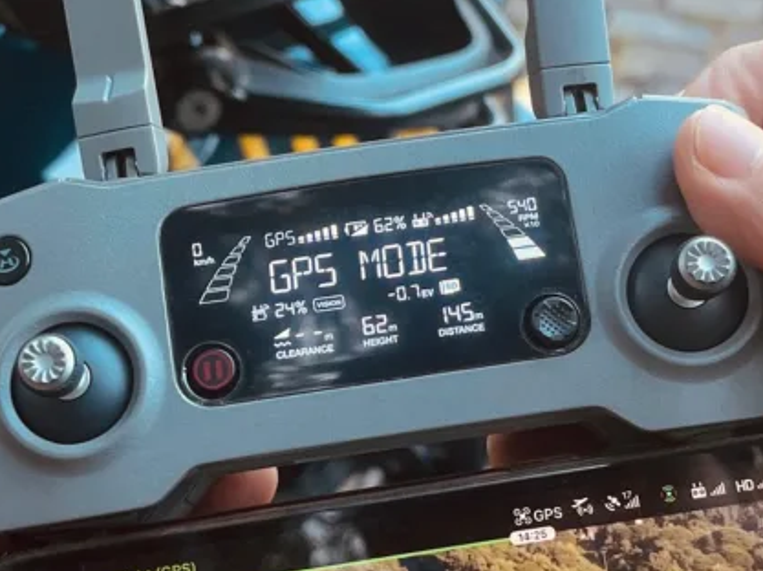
Question: What's the z-distance of the gray plastic body at pixel (335, 421) from the camera?
Answer: roughly 250 mm

Question: Distance of the control stick at pixel (72, 385) from the lens?
Answer: roughly 247 mm

Question: Range to the surface at (480, 352)?
Answer: roughly 252 mm

